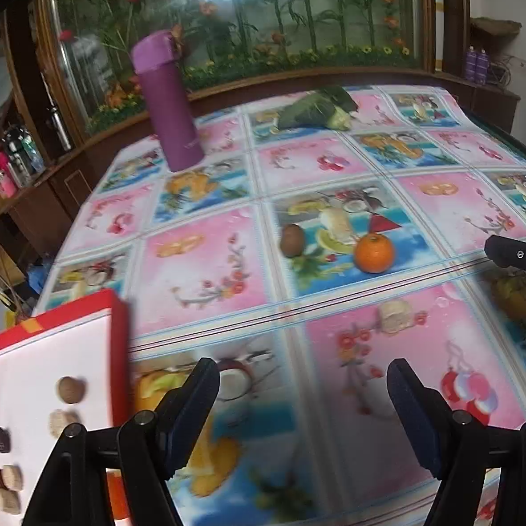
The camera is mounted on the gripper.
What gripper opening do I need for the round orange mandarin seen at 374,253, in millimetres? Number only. 32
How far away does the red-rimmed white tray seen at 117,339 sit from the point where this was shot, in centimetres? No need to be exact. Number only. 17
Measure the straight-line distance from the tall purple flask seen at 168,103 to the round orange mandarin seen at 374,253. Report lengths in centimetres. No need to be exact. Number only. 34
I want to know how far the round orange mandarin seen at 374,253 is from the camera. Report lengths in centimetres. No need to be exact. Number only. 20
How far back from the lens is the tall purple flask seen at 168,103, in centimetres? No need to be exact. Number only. 28
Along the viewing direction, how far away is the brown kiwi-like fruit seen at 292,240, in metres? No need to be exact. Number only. 0.22
